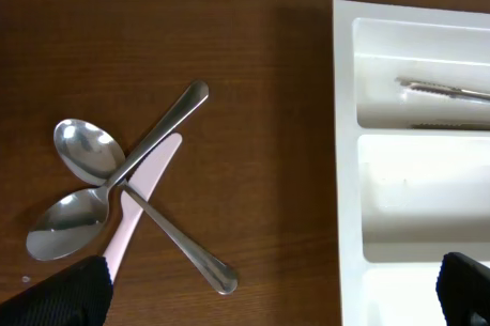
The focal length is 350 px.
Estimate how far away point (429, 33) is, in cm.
30.7
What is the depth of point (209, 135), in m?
0.309
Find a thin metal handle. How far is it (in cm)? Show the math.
Location: (217, 273)
Edges: (130, 186), (233, 289)
Apparent size = √((233 − 130)² + (289 − 186)²) = 146 px
Real size ≈ 12.0 cm
Distance from the camera = focal length × real size / apparent size = 350 × 12.0 / 146 = 28.8 cm
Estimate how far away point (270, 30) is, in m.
0.338
